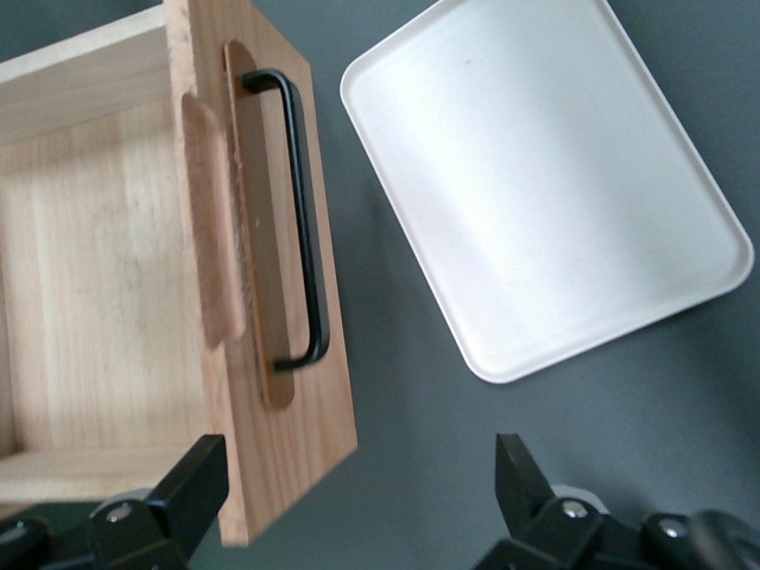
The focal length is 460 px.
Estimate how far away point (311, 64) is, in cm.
53.3
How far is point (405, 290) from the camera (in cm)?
49.9
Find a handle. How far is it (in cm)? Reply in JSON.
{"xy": [303, 227], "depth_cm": 24.2}
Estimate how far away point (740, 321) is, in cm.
40.1
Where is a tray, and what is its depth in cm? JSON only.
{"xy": [546, 191], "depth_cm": 45.0}
